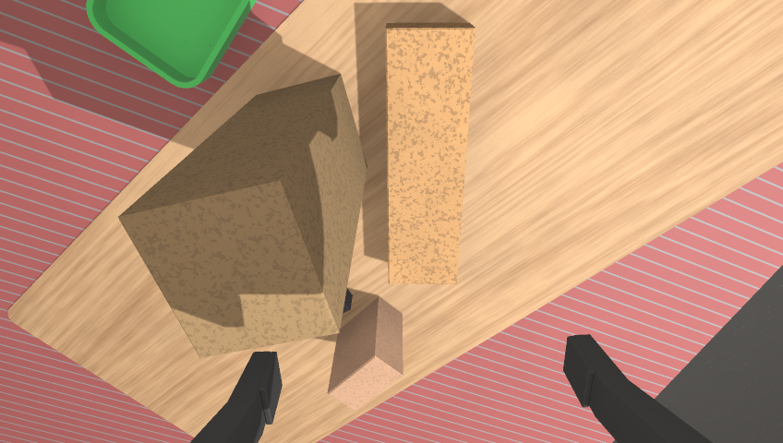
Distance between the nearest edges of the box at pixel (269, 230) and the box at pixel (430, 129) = 0.5 inches
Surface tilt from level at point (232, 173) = 90°
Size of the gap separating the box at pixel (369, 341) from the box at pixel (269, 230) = 3.7 inches
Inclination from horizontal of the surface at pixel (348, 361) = 90°
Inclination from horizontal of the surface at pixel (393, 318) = 90°
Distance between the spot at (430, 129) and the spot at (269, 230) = 5.3 inches
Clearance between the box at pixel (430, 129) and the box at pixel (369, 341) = 1.1 inches
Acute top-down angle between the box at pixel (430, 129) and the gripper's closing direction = 88°
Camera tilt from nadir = 28°
